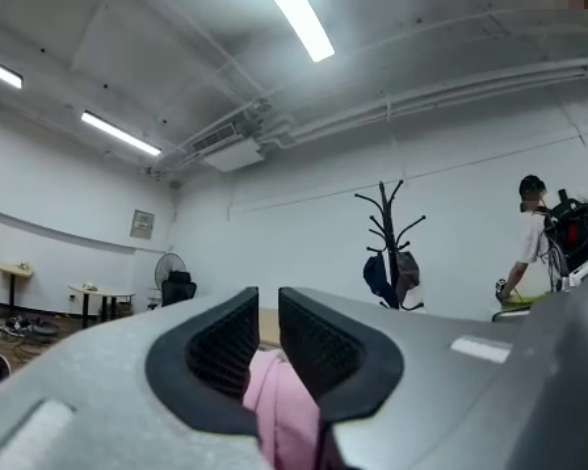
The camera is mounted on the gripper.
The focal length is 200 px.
(1) please estimate depth for the surface at column 432, row 184
[metres]
Solution: 1.97 meters
(2) Which is further off, the surface at column 247, row 21 or the surface at column 248, row 280?
Solution: the surface at column 248, row 280
(3) Tell me how far into the scene the surface at column 139, row 108 sits, measured from the camera. [metres]
Solution: 2.15 meters
(4) From the camera's point of view, which is nearer: the surface at column 428, row 265 or the surface at column 240, row 124?
Solution: the surface at column 428, row 265
(5) What is the depth value of the surface at column 297, row 166, in metres?
Solution: 2.85 meters
(6) What's the distance between the surface at column 247, row 21 and the surface at column 240, row 124, in metres?
Solution: 1.34 meters
(7) How far off is the surface at column 248, row 280 from the surface at column 297, row 166, in metres?
Solution: 1.86 meters
(8) Estimate the distance that separates the surface at column 139, row 108 and the surface at column 428, row 265. [metres]
Solution: 4.47 meters
